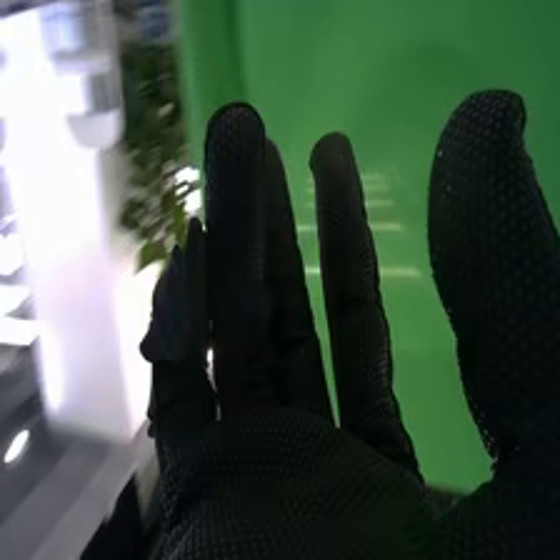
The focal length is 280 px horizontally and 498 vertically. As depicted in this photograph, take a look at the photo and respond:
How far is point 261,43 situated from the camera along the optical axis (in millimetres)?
1152

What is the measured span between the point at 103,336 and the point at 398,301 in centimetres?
295.4

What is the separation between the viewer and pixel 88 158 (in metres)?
2.647

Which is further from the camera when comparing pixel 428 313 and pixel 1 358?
pixel 1 358

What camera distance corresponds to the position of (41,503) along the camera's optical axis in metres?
2.756

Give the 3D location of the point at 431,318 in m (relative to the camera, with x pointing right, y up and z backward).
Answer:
(0.597, -0.092, -1.130)

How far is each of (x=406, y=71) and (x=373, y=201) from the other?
0.929ft

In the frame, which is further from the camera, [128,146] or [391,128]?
[128,146]

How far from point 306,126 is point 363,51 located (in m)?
0.263

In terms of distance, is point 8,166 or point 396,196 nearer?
point 396,196

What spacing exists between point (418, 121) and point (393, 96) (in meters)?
0.103

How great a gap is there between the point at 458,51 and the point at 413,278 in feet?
1.553

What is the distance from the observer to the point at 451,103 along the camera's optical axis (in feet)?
3.199

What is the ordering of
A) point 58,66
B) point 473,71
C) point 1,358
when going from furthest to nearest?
point 1,358 > point 58,66 > point 473,71

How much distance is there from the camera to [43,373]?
10.396 ft

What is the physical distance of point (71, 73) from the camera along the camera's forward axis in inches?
100.17

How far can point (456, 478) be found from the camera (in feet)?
4.024

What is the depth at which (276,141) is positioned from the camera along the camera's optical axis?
1.197 m

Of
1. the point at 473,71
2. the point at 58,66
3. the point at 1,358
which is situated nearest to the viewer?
the point at 473,71

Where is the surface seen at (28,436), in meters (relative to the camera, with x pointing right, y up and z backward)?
(-3.014, -1.058, -3.326)

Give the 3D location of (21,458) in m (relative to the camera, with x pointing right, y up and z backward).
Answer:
(-2.903, -1.130, -3.116)

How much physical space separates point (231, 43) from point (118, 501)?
281.3cm

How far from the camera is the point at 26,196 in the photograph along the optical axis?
111.69 inches
